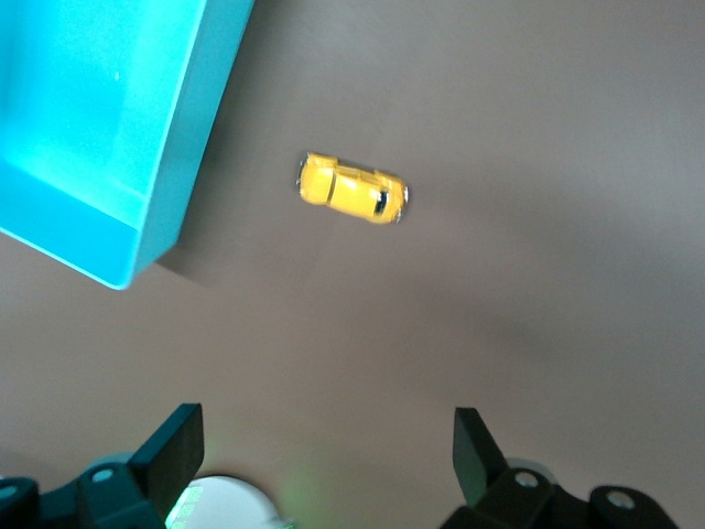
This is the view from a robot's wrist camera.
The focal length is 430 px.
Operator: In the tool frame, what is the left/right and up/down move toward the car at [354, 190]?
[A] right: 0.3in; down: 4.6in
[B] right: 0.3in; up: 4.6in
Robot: [B] right: 0.3in; up: 4.6in
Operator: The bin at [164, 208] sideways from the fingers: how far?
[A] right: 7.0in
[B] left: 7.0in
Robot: [B] left: 7.0in
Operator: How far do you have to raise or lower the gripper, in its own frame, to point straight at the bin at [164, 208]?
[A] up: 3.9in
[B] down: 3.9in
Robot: [A] up: 3.9in
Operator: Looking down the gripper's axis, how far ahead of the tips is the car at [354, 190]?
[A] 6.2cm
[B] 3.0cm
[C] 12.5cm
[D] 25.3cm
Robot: [D] 25.3cm
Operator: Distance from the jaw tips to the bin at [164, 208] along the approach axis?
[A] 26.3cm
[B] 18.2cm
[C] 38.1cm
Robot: [A] 26.3cm
